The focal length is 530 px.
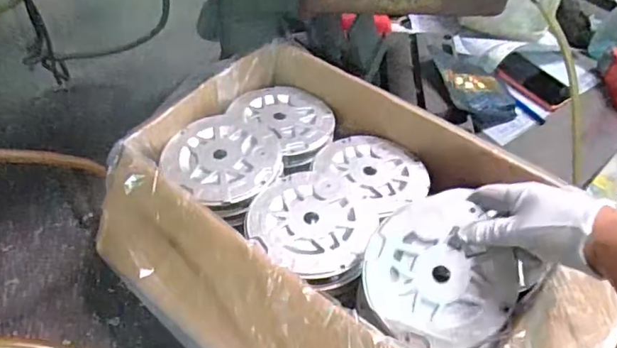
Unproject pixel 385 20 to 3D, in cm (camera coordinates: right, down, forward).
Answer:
(14.1, -28.0, 97.4)

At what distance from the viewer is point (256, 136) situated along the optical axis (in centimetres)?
63.3

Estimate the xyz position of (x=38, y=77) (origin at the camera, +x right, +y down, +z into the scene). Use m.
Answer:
(-0.533, -0.190, 1.061)

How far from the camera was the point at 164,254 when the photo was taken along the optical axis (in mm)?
558

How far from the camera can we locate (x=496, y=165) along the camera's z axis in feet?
1.909

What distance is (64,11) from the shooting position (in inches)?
42.76

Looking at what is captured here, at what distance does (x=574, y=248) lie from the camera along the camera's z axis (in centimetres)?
41.1

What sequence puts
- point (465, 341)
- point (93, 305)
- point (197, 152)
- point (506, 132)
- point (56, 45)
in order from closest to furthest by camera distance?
point (465, 341), point (197, 152), point (93, 305), point (506, 132), point (56, 45)

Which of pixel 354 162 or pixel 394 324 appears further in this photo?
pixel 354 162

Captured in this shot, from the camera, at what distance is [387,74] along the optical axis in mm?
902

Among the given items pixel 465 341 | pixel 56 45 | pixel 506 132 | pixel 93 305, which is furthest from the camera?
pixel 56 45

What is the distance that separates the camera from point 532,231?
1.426 ft

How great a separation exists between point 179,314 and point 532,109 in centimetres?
71.8

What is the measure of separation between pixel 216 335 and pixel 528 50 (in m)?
0.863

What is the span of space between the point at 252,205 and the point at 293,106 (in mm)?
178

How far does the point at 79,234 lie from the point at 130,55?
1.572 feet

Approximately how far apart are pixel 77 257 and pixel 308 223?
1.234 ft

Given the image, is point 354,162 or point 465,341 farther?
point 354,162

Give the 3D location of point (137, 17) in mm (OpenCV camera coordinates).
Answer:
(-385, -353, 1212)

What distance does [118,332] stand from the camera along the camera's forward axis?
671 mm

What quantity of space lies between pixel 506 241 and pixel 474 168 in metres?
0.161

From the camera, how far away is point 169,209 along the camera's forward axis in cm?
54.9
